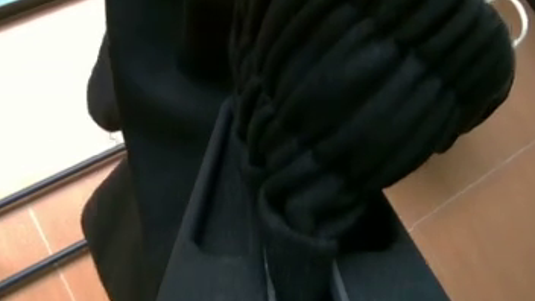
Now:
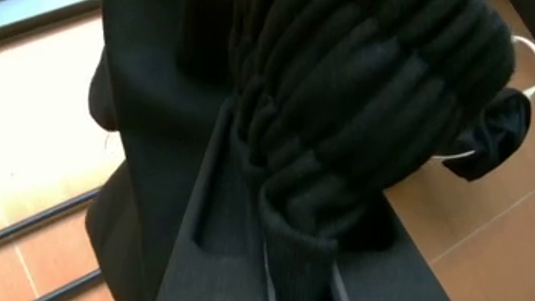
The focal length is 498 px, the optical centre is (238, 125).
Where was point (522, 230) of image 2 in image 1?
[515, 184]
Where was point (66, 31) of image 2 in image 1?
[67, 6]
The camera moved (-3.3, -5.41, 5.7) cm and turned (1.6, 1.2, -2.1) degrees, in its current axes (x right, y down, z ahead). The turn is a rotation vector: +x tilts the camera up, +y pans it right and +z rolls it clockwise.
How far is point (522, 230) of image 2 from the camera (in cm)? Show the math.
In image 1: (515, 184)
Lens distortion: small
Corrected for the turn = (515, 184) rotated by (-1.6, -1.2, 2.1) degrees = (500, 207)
Parallax in y = 207 - 230 = -23 px
Pixels from centre = 207 - 125 = 82 px
Depth = (focal length · move down - pixels from centre · move ahead) / parallax = (498 · (-5.41) - 82 · 5.7) / (-23) = (-2694.18 - 467.4) / (-23) = -3161.58 / (-23) = 137.5 cm
